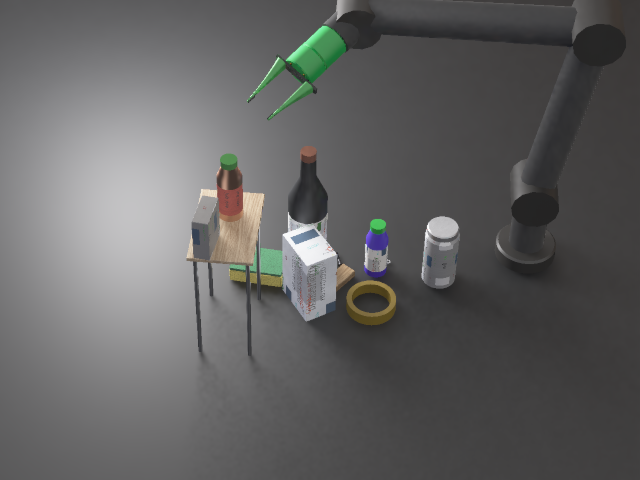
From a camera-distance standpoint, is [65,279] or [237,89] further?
[237,89]

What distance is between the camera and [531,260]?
2.892 meters

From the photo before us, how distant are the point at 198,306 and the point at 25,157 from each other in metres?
0.692

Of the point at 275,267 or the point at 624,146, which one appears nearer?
the point at 275,267

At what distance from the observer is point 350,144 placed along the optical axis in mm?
3186

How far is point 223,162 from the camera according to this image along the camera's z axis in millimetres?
2544

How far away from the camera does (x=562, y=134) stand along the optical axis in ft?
8.814

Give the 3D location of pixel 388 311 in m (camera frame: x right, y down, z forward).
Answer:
(0.131, 0.137, 2.803)

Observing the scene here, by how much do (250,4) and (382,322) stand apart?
107.7 cm

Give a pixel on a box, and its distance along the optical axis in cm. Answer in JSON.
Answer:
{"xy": [309, 272], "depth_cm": 272.0}

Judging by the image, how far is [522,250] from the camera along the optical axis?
2902 millimetres

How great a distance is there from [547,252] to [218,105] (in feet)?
2.744

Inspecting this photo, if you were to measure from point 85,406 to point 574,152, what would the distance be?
1.214 metres

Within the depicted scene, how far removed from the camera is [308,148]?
2716mm

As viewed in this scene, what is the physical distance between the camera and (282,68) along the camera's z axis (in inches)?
109.02

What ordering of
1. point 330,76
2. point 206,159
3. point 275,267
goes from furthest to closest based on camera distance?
point 330,76
point 206,159
point 275,267

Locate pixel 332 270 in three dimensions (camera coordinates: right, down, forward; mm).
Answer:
(23, 57, 2751)

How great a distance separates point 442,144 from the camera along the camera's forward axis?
10.470ft
